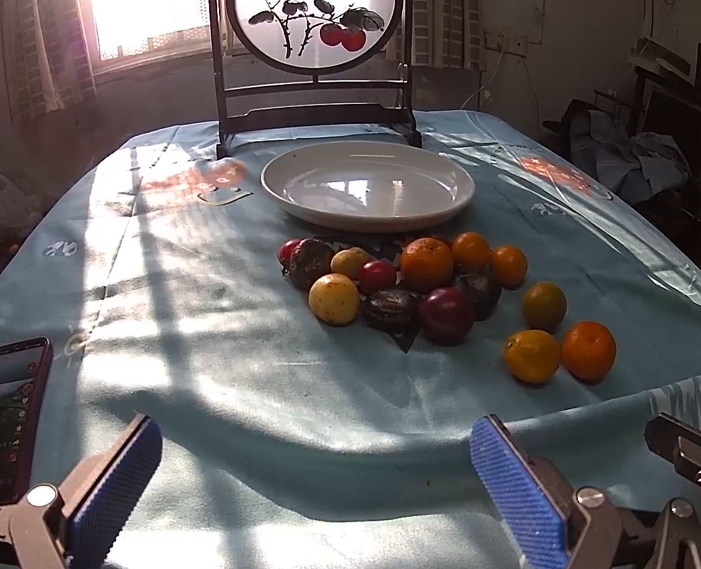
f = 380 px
the phone at x=2, y=420 depth	17.5 cm
more distant: the blue tablecloth at x=203, y=362 or pixel x=501, y=70	pixel x=501, y=70
pixel x=274, y=417 depth	20.8 cm
closest between pixel x=76, y=99 and pixel x=72, y=134	pixel x=76, y=99
the phone at x=2, y=420 / the blue tablecloth at x=203, y=362 distance	17.1 cm
est. distance pixel x=501, y=70 to pixel x=72, y=134	162.3 cm
pixel x=96, y=143 range from camera	109.1 cm
